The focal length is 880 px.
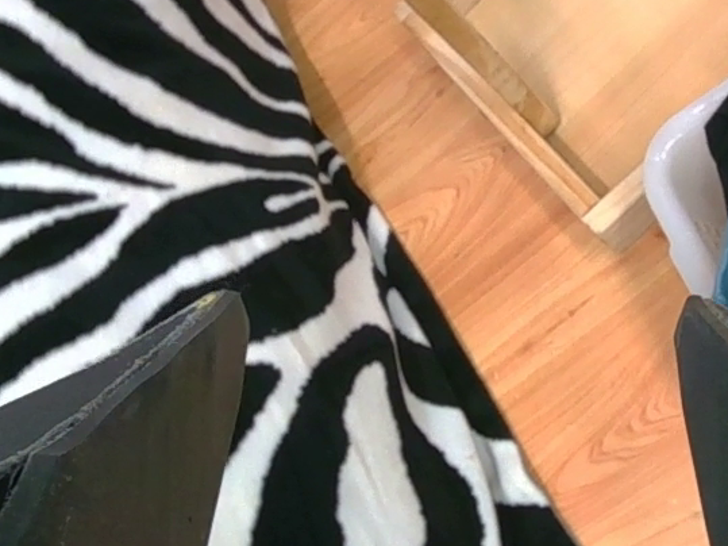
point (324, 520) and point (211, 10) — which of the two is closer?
point (324, 520)

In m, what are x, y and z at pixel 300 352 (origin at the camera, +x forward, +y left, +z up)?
(0.500, 0.034, -0.043)

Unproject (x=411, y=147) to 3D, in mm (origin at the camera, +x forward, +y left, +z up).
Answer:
(656, -37, 94)

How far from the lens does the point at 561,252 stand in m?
0.577

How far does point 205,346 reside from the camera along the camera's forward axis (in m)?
0.128

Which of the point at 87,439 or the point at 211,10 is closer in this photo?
the point at 87,439

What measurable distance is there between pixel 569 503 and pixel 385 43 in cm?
37.2

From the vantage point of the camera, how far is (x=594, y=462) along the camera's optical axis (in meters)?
0.539

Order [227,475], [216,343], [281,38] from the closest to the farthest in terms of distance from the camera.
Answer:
[216,343], [227,475], [281,38]

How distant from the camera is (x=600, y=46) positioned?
58.5 centimetres

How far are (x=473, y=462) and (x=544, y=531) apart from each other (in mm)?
60

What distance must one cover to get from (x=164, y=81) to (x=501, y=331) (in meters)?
0.274

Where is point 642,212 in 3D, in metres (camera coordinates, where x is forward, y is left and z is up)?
(0.522, -0.171, 0.037)

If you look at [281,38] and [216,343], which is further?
[281,38]

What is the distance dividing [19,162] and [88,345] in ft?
0.427

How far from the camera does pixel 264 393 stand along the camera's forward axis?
0.473 m

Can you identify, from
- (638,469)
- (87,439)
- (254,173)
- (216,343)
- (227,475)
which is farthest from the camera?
(254,173)

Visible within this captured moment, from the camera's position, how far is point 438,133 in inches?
25.44

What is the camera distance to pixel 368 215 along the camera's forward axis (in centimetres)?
65.0

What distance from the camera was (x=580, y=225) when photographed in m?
0.573

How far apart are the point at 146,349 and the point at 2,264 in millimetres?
393

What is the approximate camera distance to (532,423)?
56.5cm

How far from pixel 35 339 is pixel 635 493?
1.131 feet
